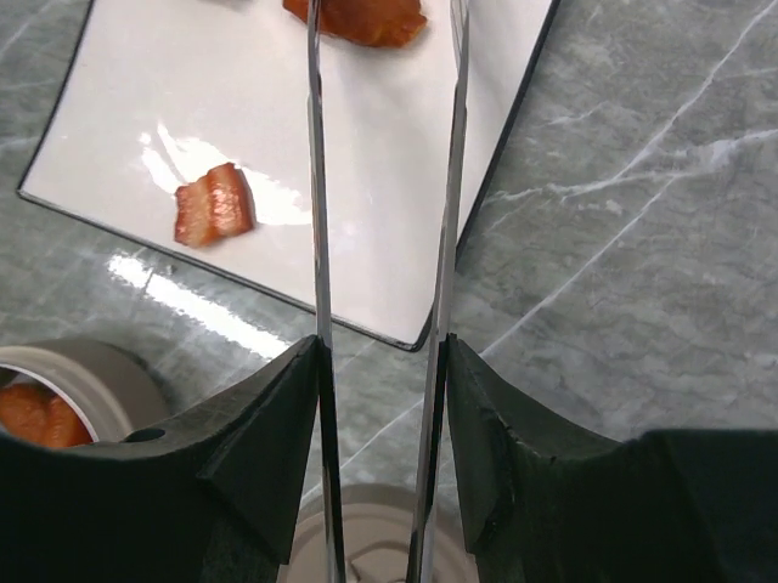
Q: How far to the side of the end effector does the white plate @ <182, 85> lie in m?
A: left by 0.103
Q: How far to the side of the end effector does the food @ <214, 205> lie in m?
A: left by 0.083
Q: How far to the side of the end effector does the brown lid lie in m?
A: left by 0.005
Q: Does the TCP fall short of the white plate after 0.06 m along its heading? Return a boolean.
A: True
